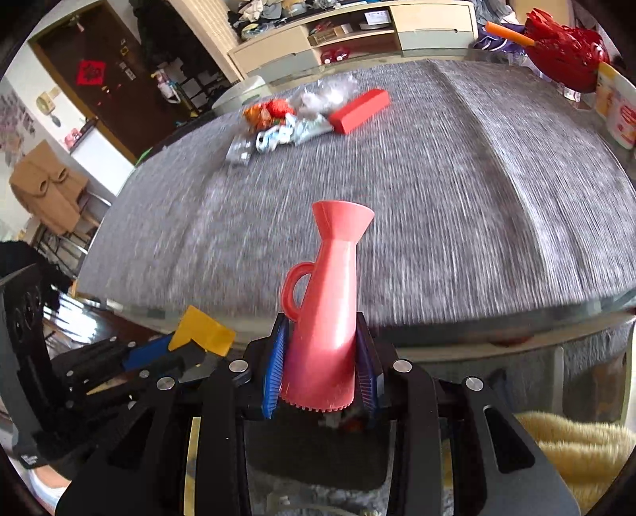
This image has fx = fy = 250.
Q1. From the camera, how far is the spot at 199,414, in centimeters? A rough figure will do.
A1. Approx. 6 centimeters

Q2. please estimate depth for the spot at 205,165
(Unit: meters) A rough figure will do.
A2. Approx. 0.32 meters

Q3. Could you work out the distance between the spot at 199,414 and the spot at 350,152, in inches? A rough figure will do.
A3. Approx. 9 inches

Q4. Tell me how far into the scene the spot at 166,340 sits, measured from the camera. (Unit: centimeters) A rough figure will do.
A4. Approx. 15 centimeters

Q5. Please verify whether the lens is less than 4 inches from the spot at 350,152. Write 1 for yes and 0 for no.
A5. 0

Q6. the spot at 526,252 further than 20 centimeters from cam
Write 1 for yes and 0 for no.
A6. 0

